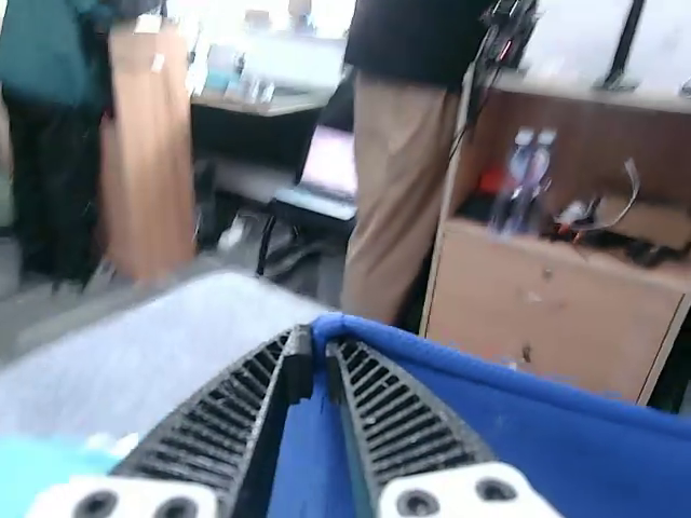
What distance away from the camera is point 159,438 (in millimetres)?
88

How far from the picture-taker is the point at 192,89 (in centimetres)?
202.2

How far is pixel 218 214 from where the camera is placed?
232.2 centimetres

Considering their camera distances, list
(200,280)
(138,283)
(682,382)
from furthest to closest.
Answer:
(138,283) → (682,382) → (200,280)

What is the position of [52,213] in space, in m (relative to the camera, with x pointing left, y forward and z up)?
(1.012, 1.769, 0.144)

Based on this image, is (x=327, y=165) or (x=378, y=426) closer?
(x=378, y=426)

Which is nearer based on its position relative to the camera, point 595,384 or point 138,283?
point 595,384

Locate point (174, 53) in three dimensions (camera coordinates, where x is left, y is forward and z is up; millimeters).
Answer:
(578, 1779, 720)

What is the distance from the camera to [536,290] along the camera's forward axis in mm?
1063

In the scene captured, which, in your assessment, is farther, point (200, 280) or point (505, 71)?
point (505, 71)

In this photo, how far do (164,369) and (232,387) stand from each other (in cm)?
40.1

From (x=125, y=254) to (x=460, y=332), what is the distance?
1.355 meters

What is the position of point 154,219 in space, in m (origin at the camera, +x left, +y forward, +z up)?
(0.710, 1.943, 0.132)

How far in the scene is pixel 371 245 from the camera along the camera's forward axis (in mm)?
1295

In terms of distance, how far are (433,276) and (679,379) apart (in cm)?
55.4

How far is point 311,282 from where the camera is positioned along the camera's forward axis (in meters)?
2.070

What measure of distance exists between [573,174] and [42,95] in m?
1.582

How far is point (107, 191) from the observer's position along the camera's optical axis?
1836mm

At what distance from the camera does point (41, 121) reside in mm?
1621

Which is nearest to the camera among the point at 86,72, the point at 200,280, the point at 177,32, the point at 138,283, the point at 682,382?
the point at 200,280

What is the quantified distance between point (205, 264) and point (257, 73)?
2.875 feet

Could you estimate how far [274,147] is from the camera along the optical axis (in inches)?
82.77

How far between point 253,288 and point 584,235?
83.5cm
